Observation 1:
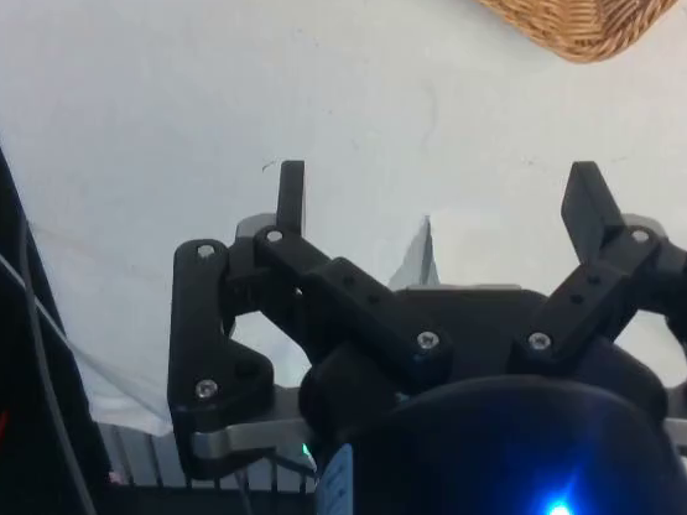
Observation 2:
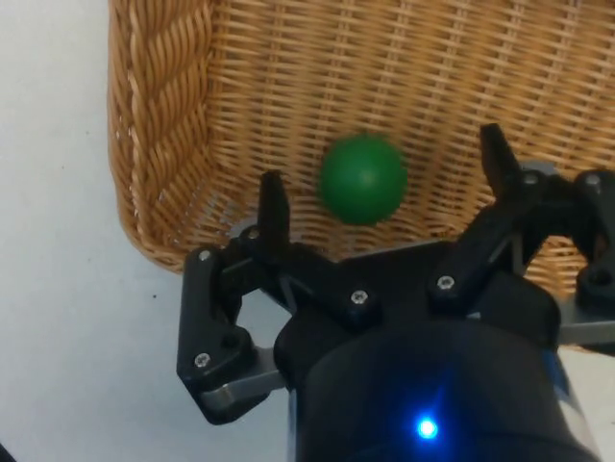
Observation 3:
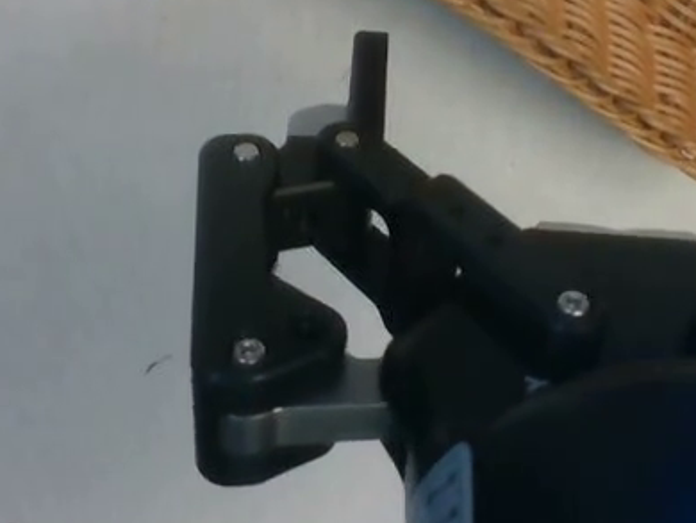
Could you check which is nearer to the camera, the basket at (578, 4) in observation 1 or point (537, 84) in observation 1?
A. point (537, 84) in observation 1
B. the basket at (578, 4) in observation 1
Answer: B. the basket at (578, 4) in observation 1
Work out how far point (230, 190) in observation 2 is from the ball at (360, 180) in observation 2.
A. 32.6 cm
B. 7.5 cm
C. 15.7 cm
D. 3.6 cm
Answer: B. 7.5 cm
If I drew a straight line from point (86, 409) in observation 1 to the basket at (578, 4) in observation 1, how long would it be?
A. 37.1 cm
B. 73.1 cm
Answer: B. 73.1 cm
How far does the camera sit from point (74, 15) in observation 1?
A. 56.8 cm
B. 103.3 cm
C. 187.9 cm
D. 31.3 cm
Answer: A. 56.8 cm
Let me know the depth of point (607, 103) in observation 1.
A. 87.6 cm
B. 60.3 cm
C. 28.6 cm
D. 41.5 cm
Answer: B. 60.3 cm
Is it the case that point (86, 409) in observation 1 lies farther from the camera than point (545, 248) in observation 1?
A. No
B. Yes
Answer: B. Yes
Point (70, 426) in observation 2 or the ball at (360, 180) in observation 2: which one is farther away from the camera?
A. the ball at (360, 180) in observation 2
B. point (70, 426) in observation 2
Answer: B. point (70, 426) in observation 2
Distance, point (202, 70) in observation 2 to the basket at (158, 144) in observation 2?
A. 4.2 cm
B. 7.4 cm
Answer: A. 4.2 cm
